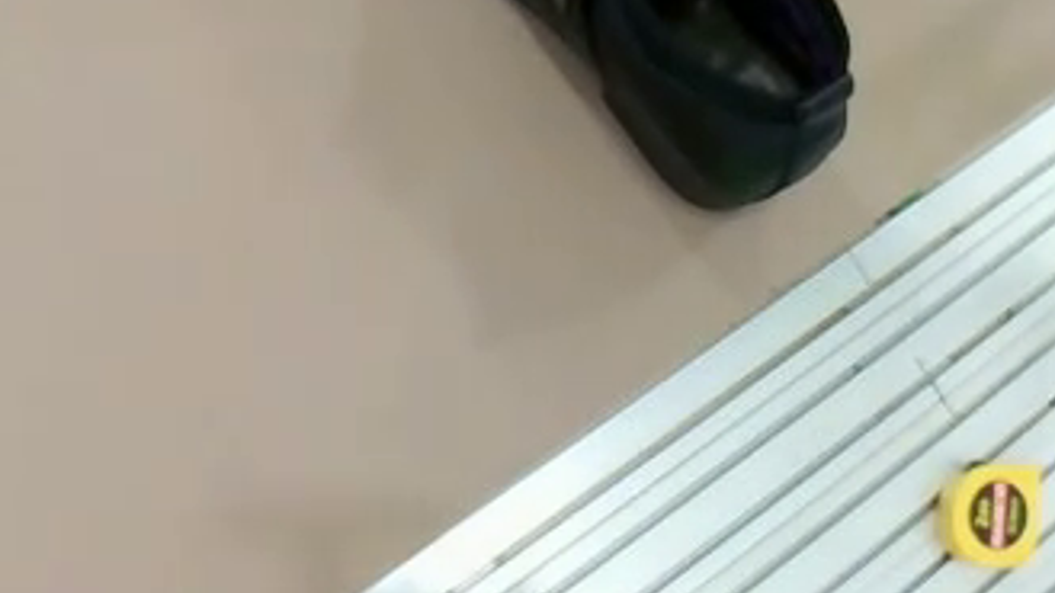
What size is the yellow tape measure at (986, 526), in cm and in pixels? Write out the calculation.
True size ≈ 5.6 cm
Edge pixels: (985, 565), (990, 466)
Size in pixels = sqrt((990 - 985)^2 + (565 - 466)^2) = 99 px
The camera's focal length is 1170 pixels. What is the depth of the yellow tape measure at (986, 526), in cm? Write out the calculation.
Depth = focal length * true size / size in pixels = 1170 * 5.6 / 99 = 66.2 cm
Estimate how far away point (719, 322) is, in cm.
48.3
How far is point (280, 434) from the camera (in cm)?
43.9
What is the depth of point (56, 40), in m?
0.42
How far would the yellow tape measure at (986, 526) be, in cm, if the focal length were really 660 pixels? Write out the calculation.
Depth = focal length * true size / size in pixels = 660 * 5.6 / 99 = 37.3 cm
